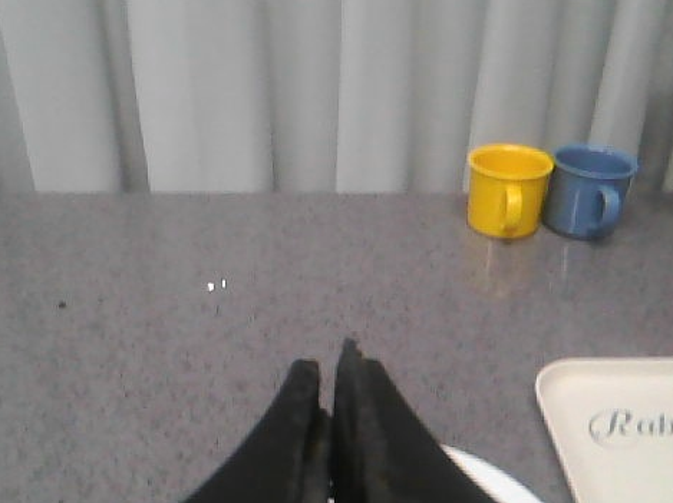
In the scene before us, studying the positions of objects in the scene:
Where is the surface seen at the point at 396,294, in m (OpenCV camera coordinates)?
(0.049, 0.035, 0.568)

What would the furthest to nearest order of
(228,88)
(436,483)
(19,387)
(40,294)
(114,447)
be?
1. (228,88)
2. (40,294)
3. (19,387)
4. (114,447)
5. (436,483)

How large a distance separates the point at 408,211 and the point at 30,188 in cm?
39.7

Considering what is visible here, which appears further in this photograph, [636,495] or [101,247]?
[101,247]

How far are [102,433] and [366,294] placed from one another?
8.92 inches

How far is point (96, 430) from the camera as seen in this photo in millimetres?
442

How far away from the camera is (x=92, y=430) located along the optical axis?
0.442m

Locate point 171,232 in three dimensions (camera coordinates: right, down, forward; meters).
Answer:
(-0.155, -0.018, 0.661)

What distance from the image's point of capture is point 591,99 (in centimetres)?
70.8

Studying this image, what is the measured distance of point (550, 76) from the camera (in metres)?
0.690

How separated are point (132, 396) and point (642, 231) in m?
0.474

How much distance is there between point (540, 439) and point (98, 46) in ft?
1.716

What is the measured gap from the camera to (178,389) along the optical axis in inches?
18.64

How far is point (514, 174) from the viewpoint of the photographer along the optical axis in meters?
0.663

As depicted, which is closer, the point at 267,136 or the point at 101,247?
the point at 101,247

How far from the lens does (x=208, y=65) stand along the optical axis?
26.39 inches

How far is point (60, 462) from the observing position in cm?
42.1

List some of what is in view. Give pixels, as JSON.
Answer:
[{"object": "white plate", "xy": [511, 490]}]
